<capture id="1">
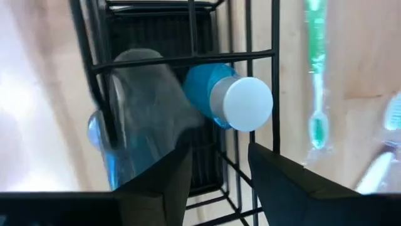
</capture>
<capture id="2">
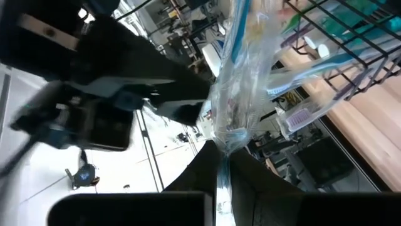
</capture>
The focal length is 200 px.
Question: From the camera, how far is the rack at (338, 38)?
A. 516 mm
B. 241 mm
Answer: B

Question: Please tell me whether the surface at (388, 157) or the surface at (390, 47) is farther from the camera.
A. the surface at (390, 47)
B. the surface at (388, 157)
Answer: B

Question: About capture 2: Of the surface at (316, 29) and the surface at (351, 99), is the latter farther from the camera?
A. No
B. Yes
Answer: B

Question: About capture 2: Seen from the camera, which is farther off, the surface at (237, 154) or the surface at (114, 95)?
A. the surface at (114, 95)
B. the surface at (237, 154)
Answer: A

